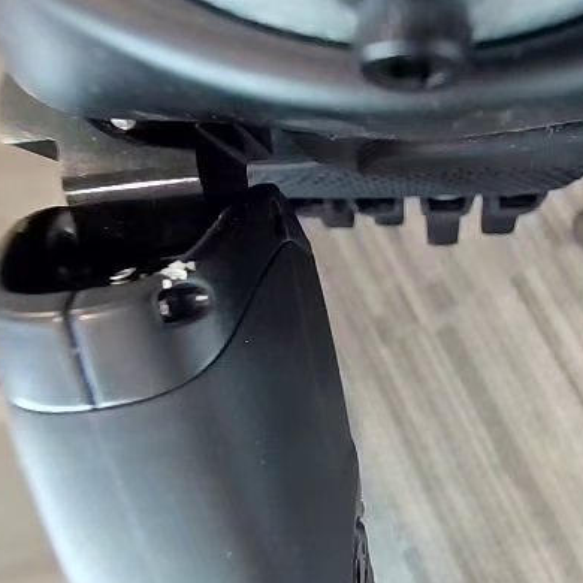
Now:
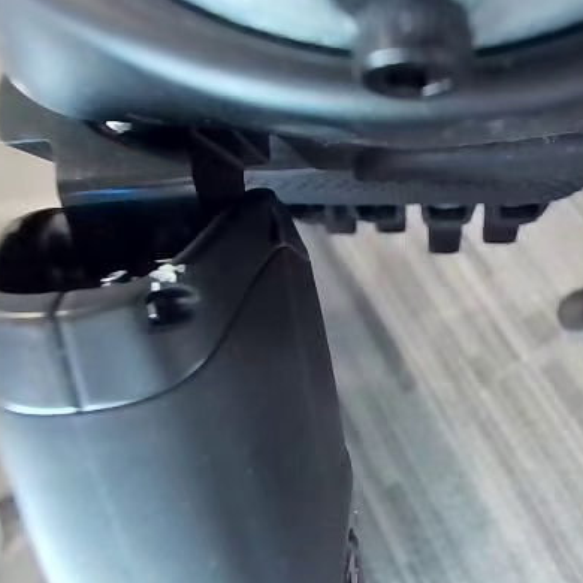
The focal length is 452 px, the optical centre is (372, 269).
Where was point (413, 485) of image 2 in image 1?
hidden
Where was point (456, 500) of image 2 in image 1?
hidden
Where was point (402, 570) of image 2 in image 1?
hidden
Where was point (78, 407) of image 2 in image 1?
moved
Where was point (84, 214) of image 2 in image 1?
on the gripper
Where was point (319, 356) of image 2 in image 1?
on the gripper
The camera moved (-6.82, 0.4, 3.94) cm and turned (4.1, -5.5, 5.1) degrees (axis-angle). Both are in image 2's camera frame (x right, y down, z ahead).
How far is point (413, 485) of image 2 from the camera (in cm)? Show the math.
Same point in image 1: hidden, so can't triangulate
Estimated depth ~ 69.0 cm
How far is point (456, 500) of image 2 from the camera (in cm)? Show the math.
Same point in image 1: hidden, so can't triangulate
Estimated depth ~ 66.0 cm
